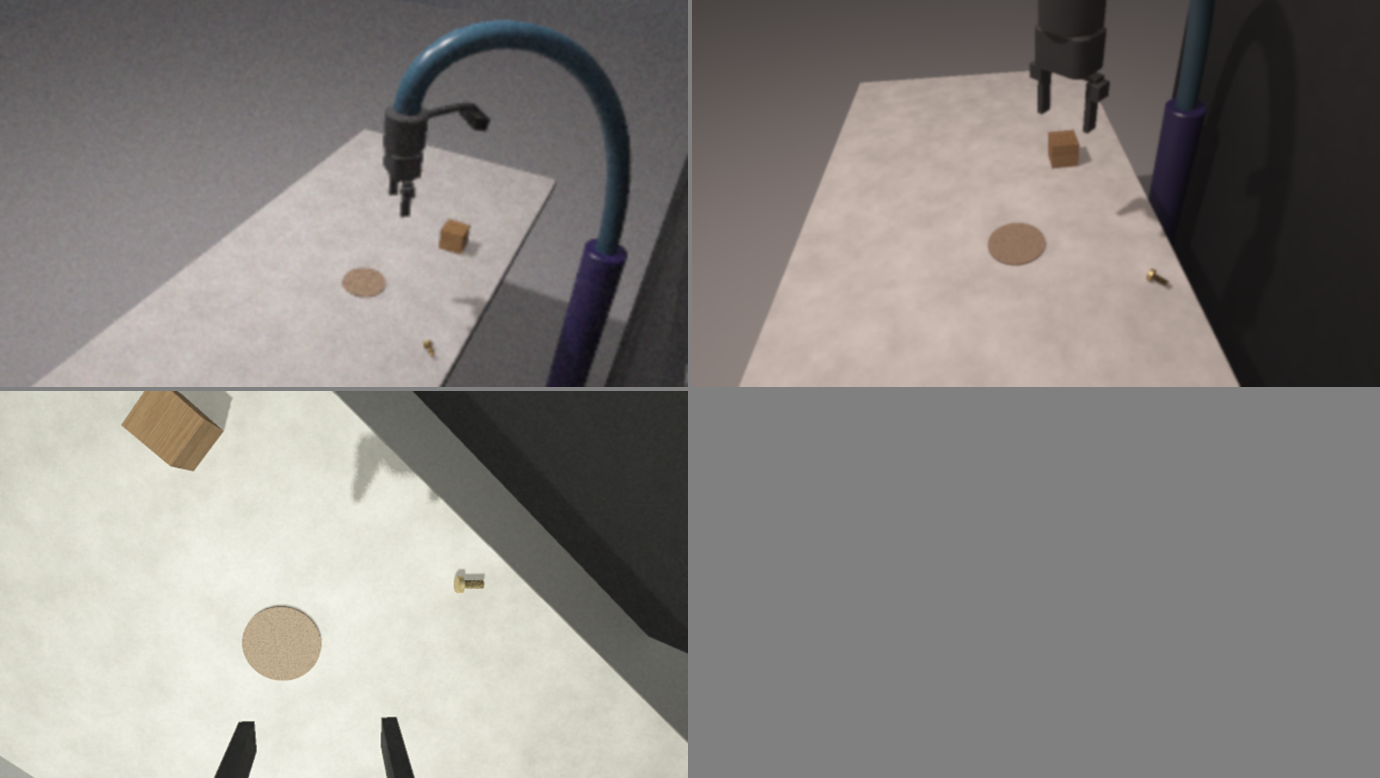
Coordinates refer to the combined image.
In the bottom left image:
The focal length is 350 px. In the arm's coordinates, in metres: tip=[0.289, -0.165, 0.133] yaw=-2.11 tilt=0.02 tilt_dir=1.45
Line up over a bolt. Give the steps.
Bolt: at (466, 583)
Where the gripper would land: (330, 605)
Gap right in the image: about 0.147 m
Gap up in the image: about 0.027 m
Image right, in the arm's axes = (cos(yaw), sin(yaw)) = (cos(-2.11), sin(-2.11)) = (-0.513, -0.858)
Image up, in the arm's axes = (-sin(yaw), cos(yaw)) = (0.858, -0.513)
Move = gap right * image right + gap up * image up = 0.147 * (-0.513, -0.858) + 0.027 * (0.858, -0.513) = (-0.052, -0.140) m
Goal = tip + move = (0.289, -0.165) + (-0.052, -0.140) = (0.237, -0.305) m
Length of the move = sqrt((-0.052)^2 + (-0.140)^2) = 0.149 m
Lined up to begin with (within 0.02 m)? 0.149 >= 0.02, so no
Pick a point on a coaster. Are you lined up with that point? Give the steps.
Coaster: at (281, 643)
Where the gripper would land: (330, 605)
Gap right in the image: about -0.057 m
Gap up in the image: about -0.041 m
Image right, in the arm's axes = (cos(yaw), sin(yaw)) = (cos(-2.11), sin(-2.11)) = (-0.513, -0.858)
Image up, in the arm's axes = (-sin(yaw), cos(yaw)) = (0.858, -0.513)
Move = gap right * image right + gap up * image up = -0.057 * (-0.513, -0.858) + (-0.041) * (0.858, -0.513) = (-0.006, 0.070) m
Goal = tip + move = (0.289, -0.165) + (-0.006, 0.070) = (0.283, -0.095) m
Length of the move = sqrt((-0.006)^2 + 0.070^2) = 0.070 m
Lined up (within 0.02 m)? 0.070 >= 0.02, so no
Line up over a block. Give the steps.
Block: at (173, 428)
Where the gripper would land: (330, 605)
Gap right in the image: about -0.132 m
Gap up in the image: about 0.178 m
Image right, in the arm's axes = (cos(yaw), sin(yaw)) = (cos(-2.11), sin(-2.11)) = (-0.513, -0.858)
Image up, in the arm's axes = (-sin(yaw), cos(yaw)) = (0.858, -0.513)
Move = gap right * image right + gap up * image up = -0.132 * (-0.513, -0.858) + 0.178 * (0.858, -0.513) = (0.220, 0.022) m
Goal = tip + move = (0.289, -0.165) + (0.220, 0.022) = (0.509, -0.143) m
Length of the move = sqrt(0.220^2 + 0.022^2) = 0.221 m
Lined up to begin with (within 0.02 m)? 0.221 >= 0.02, so no
